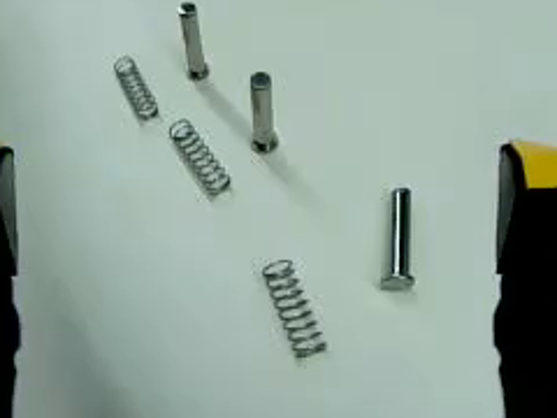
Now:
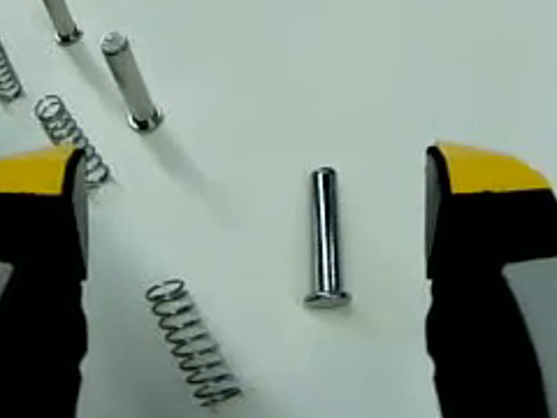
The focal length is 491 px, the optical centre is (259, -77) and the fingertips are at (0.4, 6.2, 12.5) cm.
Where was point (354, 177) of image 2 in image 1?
[424, 195]
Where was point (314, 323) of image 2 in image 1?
[387, 301]
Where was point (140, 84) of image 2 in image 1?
[269, 115]
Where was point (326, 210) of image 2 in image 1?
[400, 218]
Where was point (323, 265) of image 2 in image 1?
[395, 258]
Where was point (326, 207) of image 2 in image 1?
[400, 216]
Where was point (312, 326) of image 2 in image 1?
[385, 303]
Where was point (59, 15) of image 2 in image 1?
[194, 54]
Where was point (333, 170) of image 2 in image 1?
[408, 190]
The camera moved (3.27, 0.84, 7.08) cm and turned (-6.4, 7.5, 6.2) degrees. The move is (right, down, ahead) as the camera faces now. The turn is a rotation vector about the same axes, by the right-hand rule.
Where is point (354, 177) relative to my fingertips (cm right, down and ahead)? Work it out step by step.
In image 1: (424, 195)
Lens distortion: too large to triangulate
Depth ≈ 18.4 cm
Right of the camera ≈ 4.0 cm
Down from the camera ≈ 10.6 cm
Offset = (right, down, depth) - fingertips = (4.0, 10.6, 18.4) - (0.4, 6.2, 12.5) = (3.6, 4.4, 5.9) cm
Between the fingers? no
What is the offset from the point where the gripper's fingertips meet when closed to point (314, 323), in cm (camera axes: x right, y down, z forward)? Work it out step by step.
In image 1: (387, 301)
Lens distortion: significant, but it mostly cancels in the depth
Without the rotation = (387, 301) rotated by (6.4, -7.5, -6.2) degrees = (347, 201)
Disparity in y = 201 - 323 = -122 px
Pixels from centre = 201 - (-77) = 278 px
Depth = (focal length × move down - pixels from centre × move ahead) / disparity = (491 × 0.84 - 278 × 7.08) / (-122) = (412.44 - 1968.24) / (-122) = -1555.8 / (-122) = 12.8 cm
Right of the camera ≈ 1.9 cm
Down from the camera ≈ 13.9 cm
Offset = (right, down, depth) - fingertips = (1.9, 13.9, 12.8) - (0.4, 6.2, 12.5) = (1.5, 7.7, 0.3) cm
Between the fingers? no
